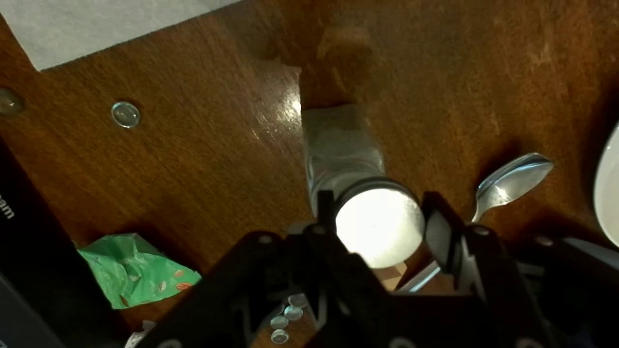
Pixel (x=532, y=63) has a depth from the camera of 25.2cm.
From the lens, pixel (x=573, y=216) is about 32.4cm away.
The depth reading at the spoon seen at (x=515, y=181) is 27.7cm.
